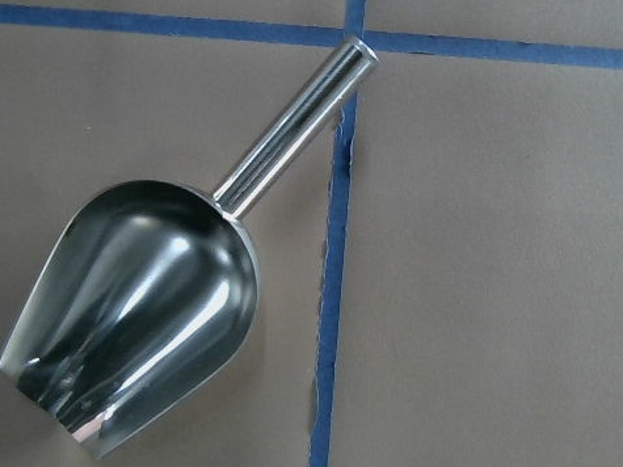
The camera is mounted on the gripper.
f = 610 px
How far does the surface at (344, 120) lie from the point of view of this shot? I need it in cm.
31.9
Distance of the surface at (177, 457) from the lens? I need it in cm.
31.6
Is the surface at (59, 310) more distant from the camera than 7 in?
Yes
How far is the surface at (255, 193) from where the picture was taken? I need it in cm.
27.6
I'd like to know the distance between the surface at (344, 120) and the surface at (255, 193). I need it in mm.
73
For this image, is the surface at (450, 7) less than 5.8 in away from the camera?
No
